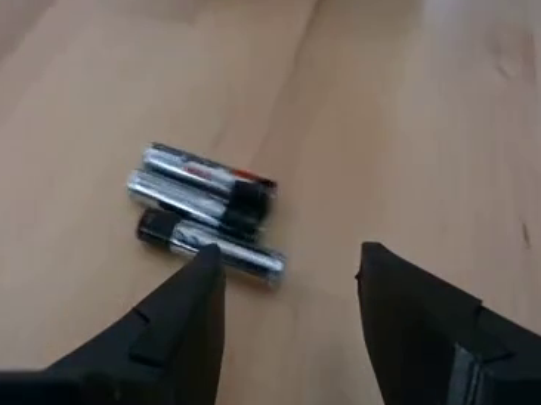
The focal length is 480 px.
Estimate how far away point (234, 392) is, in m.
0.118
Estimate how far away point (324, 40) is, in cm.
19.8
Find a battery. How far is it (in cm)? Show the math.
Location: (178, 234)
Endpoints: (139, 221), (284, 270)
Size in pixels = √((284 − 139)² + (270 − 221)²) = 153 px
Physical size ≈ 4.4 cm
Distance from the camera = focal length × physical size / size in pixels = 480 × 4.4 / 153 = 13.8 cm
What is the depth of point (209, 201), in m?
0.140
